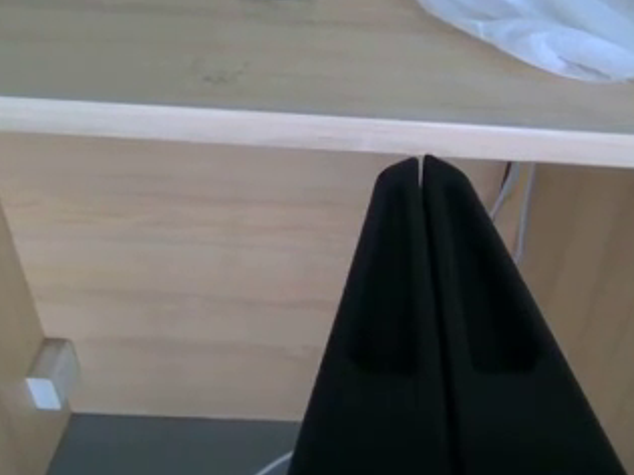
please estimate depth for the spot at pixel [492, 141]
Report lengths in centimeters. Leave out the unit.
27.8

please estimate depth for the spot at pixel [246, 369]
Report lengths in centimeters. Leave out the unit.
117.2

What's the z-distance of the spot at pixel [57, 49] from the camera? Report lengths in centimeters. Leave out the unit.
32.5

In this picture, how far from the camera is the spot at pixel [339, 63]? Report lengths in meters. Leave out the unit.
0.327

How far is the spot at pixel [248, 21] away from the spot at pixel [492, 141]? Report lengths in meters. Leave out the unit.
0.171

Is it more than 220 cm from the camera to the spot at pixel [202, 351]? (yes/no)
No

